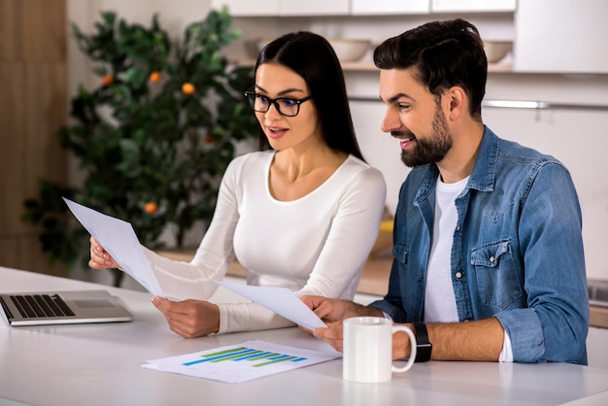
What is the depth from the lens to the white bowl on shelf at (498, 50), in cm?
357.4
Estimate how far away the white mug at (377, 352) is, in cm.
165.0
